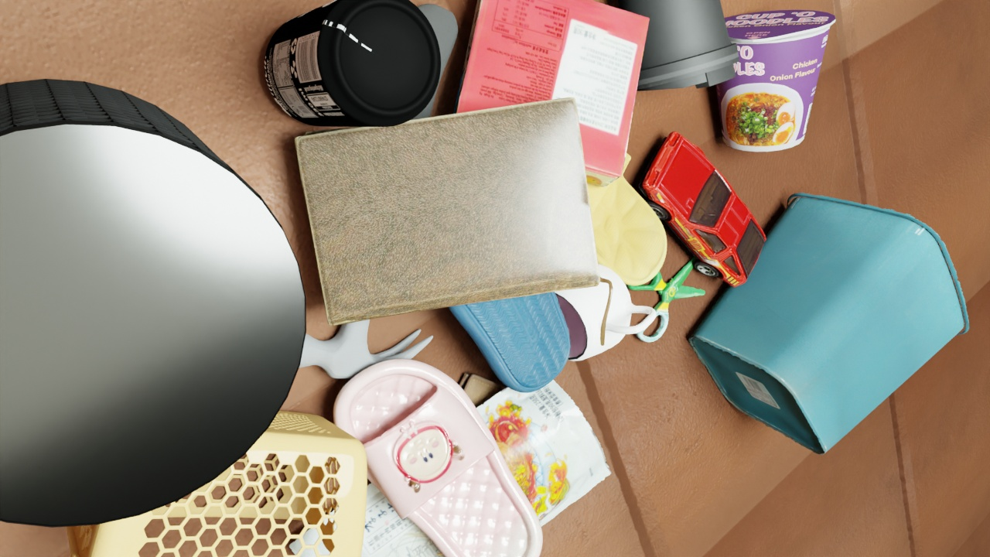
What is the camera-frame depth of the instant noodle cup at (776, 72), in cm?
73.4
